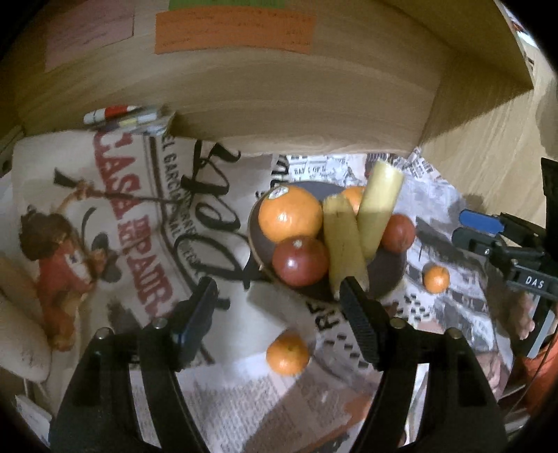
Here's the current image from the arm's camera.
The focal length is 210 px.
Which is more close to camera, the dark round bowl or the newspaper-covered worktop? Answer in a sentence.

I'd say the newspaper-covered worktop.

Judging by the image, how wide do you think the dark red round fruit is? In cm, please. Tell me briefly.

4.9 cm, roughly.

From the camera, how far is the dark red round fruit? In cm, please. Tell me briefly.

Close to 17.3 cm.

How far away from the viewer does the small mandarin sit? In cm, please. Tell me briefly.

About 14.0 cm.

